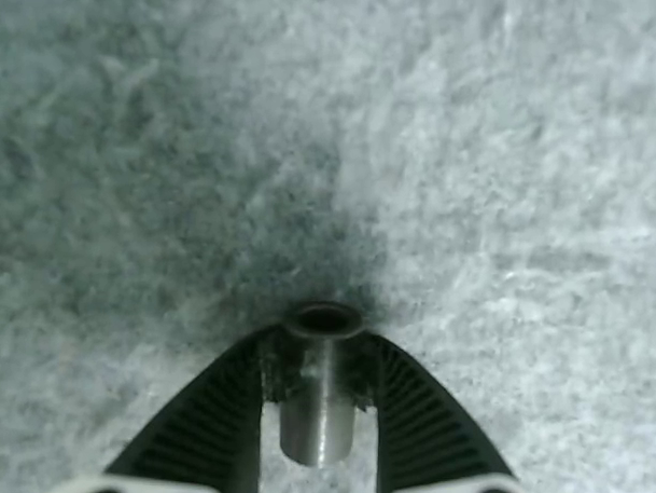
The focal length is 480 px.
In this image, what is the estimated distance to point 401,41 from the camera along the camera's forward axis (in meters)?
0.11

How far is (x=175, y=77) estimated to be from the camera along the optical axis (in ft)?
0.36

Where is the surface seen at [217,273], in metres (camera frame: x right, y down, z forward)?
(-0.026, 0.006, 0.117)

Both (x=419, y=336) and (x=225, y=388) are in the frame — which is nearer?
(x=225, y=388)

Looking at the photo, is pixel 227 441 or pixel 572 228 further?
pixel 572 228

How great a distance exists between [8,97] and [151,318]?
5.9cm

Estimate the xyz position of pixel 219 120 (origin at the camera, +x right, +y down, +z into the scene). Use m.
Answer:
(-0.024, -0.028, 0.111)

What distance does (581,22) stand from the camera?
0.337ft

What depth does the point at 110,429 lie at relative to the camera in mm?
125

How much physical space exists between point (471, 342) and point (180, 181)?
79 millimetres

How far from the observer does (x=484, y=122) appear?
0.353 ft

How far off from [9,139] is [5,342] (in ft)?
0.16

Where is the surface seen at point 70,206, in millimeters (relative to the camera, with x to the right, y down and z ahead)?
(-60, -9, 116)

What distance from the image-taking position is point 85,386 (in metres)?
0.12

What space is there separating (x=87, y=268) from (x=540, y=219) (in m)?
0.11

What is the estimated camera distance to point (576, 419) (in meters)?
0.12

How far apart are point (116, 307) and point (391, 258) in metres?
0.07

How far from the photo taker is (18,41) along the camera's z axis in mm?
110

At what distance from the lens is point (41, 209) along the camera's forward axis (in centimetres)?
11.7

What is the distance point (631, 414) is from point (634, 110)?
0.07m

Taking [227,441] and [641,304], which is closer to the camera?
[227,441]
